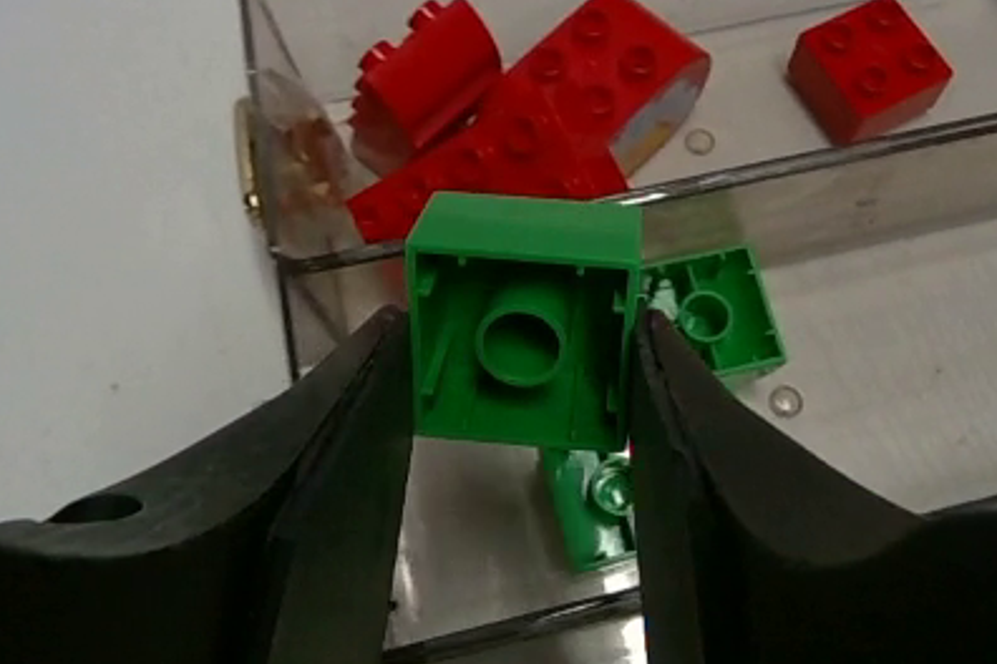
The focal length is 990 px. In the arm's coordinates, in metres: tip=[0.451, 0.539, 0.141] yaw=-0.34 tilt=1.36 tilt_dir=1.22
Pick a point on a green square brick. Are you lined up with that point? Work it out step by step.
Green square brick: at (522, 285)
Spot straight below the gripper: (523, 333)
Gap right in the picture ~ 0.001 m
Gap up in the picture ~ 0.000 m
Picture right, in the arm's axes = (cos(yaw), sin(yaw)) = (cos(-0.34), sin(-0.34)) = (0.943, -0.333)
Picture up, in the arm's axes = (-sin(yaw), cos(yaw)) = (0.333, 0.943)
Move = gap right * picture right + gap up * picture up = 0.001 * (0.943, -0.333) + 0.000 * (0.333, 0.943) = (0.001, 0.000) m
New position = tip + move = (0.451, 0.539) + (0.001, 0.000) = (0.452, 0.539) m
Distance to move = sqrt(0.001**2 + 0.000**2) = 0.001 m
Lined up (within 0.02 m)? 0.001 < 0.02, so yes
